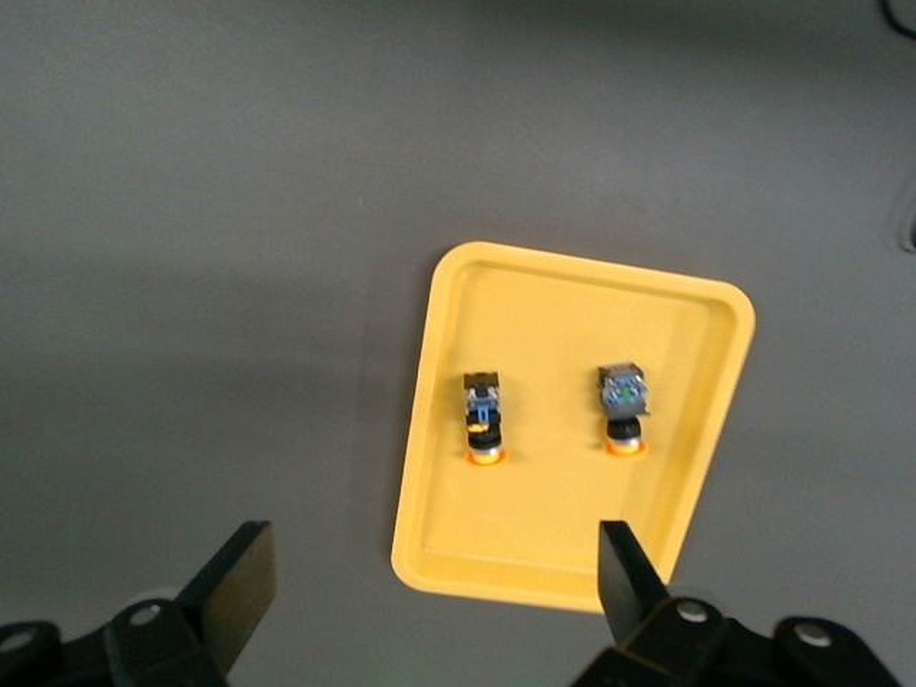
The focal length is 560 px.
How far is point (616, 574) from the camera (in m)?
0.13
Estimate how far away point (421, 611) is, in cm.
56.6
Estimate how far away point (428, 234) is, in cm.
45.2
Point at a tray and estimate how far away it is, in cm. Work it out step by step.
Pixel: (573, 308)
Edge pixels: (412, 410), (712, 456)
Size in pixels = √((712 - 412)² + (456 - 410)²) = 304 px
Actual size ≈ 26.7 cm
Distance = focal length · actual size / size in pixels = 560 · 26.7 / 304 = 49.2 cm
